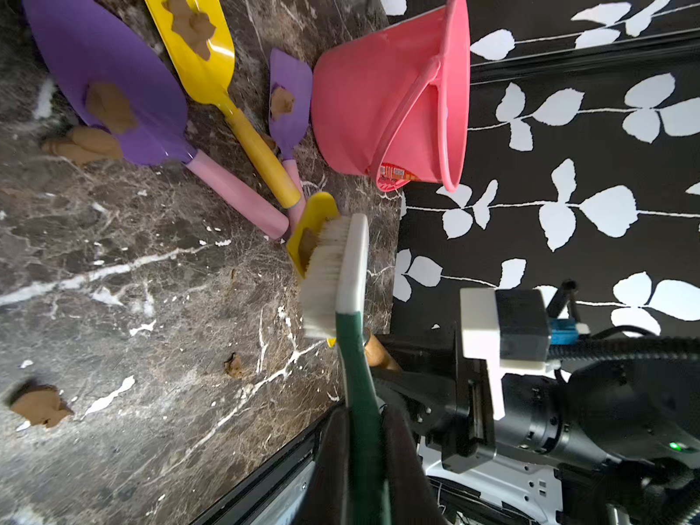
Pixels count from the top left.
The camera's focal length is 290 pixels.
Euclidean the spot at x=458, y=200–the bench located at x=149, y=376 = 75.2 centimeters
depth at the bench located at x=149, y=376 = 23.7 centimeters
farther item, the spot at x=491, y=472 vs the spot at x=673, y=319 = The spot at x=673, y=319
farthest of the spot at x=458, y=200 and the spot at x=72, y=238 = The spot at x=458, y=200
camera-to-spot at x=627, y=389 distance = 17.1 centimeters
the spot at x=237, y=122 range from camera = 26.8 centimeters
